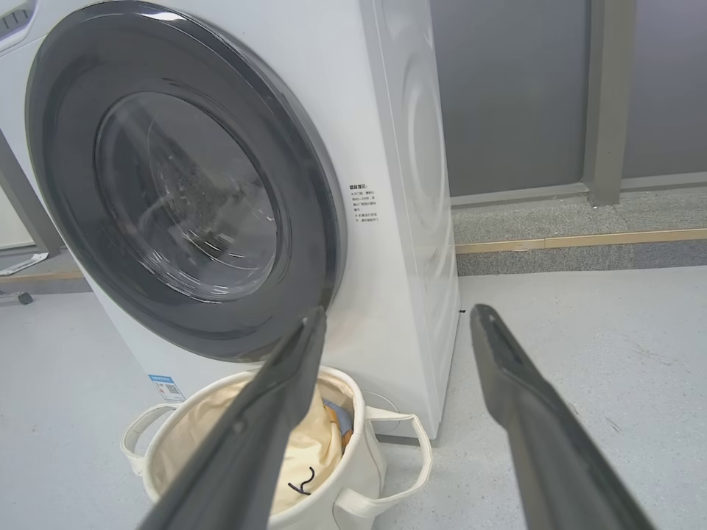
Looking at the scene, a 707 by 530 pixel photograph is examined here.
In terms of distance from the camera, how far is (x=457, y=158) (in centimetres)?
133.8

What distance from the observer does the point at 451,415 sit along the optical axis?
0.702 m

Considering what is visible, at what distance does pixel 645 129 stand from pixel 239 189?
1.332 metres

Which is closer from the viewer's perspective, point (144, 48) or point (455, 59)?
point (144, 48)

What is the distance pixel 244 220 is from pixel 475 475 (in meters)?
0.553

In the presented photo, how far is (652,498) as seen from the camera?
476 mm

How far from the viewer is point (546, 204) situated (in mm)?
1253

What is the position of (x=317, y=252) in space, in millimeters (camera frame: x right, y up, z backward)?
(-44, 15, -471)

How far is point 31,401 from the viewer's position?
45.18 inches

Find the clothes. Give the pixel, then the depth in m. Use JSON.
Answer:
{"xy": [311, 448], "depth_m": 0.491}

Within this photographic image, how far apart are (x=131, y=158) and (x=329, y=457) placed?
20.62 inches

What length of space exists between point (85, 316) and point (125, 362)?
23.66 inches

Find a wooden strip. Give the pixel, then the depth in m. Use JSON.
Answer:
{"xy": [651, 235], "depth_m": 0.946}

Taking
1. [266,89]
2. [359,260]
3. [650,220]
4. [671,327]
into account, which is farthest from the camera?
[650,220]

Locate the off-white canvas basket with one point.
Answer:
[364,486]

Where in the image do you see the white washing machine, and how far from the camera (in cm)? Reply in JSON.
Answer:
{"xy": [401, 147], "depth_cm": 47.7}

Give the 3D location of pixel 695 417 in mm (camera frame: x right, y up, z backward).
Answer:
(602, -271, -561)

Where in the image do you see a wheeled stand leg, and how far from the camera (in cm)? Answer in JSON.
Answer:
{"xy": [2, 294], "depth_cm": 208.6}

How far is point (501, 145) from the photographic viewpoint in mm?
1280

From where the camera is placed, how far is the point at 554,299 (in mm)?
973

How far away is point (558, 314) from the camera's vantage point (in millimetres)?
909

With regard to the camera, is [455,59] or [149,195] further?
[455,59]
